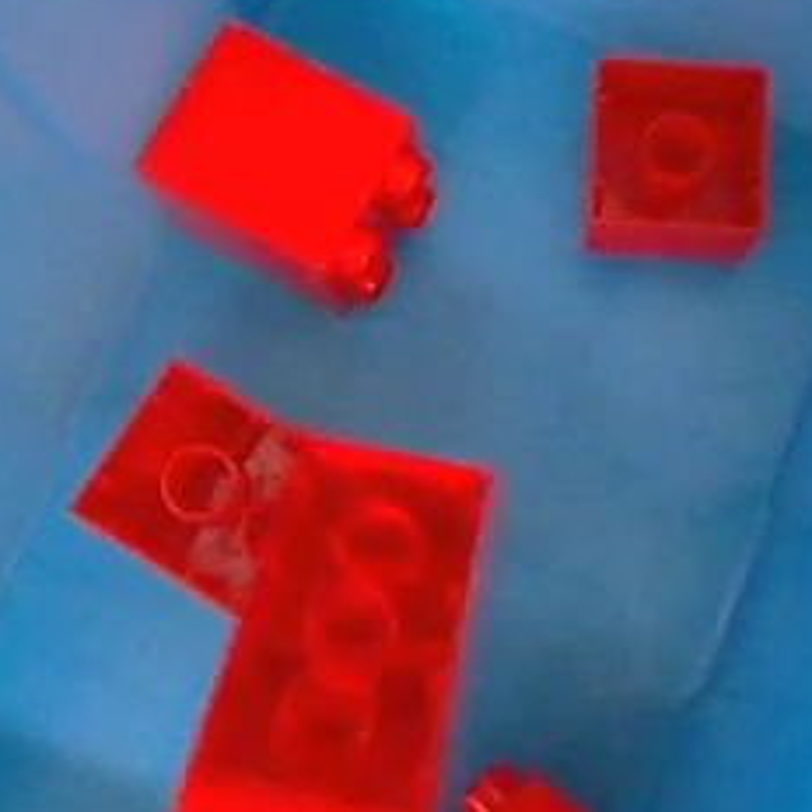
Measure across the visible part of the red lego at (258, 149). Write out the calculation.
Real size: about 4.8 cm
Endpoints: (171, 103), (409, 229)
Size in pixels = sqrt((409 - 171)^2 + (229 - 103)^2) = 269 px
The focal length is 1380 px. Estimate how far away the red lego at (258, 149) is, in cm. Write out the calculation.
Distance = focal length * real size / size in pixels = 1380 * 4.8 / 269 = 24.6 cm
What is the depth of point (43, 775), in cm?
24.7
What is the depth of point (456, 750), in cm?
24.9
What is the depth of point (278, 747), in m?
0.17
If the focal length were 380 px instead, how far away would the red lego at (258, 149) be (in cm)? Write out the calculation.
Distance = focal length * real size / size in pixels = 380 * 4.8 / 269 = 6.8 cm
